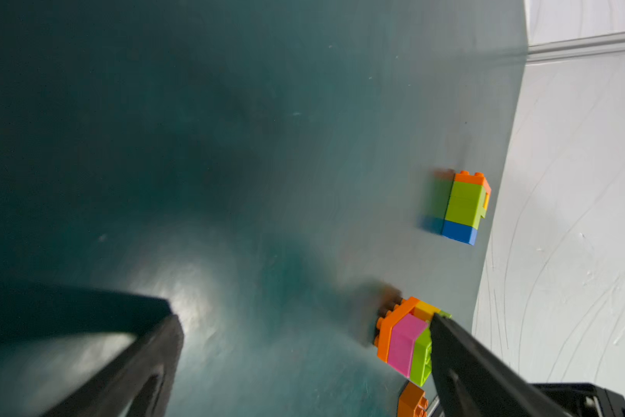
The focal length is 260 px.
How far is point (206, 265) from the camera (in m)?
0.10
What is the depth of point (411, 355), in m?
0.20
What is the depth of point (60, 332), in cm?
6.9
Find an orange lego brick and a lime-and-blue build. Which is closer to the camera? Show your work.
Orange lego brick: pixel (386, 323), depth ~ 21.0 cm
Lime-and-blue build: pixel (469, 193), depth ~ 30.4 cm
Depths: 21.0 < 30.4
Closer to the camera: orange lego brick
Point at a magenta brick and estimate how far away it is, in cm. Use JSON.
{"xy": [410, 328], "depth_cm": 20.7}
